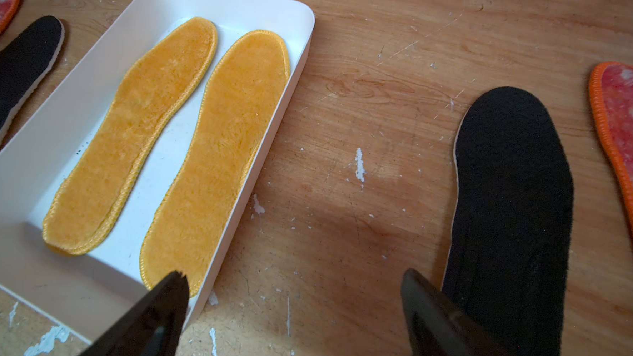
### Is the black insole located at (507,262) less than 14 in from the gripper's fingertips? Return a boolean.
True

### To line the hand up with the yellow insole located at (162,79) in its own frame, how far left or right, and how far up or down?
Left 5.1 in and up 1.5 in

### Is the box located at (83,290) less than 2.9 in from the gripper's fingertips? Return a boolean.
False

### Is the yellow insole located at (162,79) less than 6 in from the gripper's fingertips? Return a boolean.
False

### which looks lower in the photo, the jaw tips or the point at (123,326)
The point at (123,326)

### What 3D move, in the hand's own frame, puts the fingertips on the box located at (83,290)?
Left 5.7 in, down 2.8 in and forward 1.7 in

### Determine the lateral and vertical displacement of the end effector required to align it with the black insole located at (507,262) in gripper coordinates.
Right 5.7 in and down 2.0 in

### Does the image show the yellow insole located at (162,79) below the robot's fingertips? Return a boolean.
False

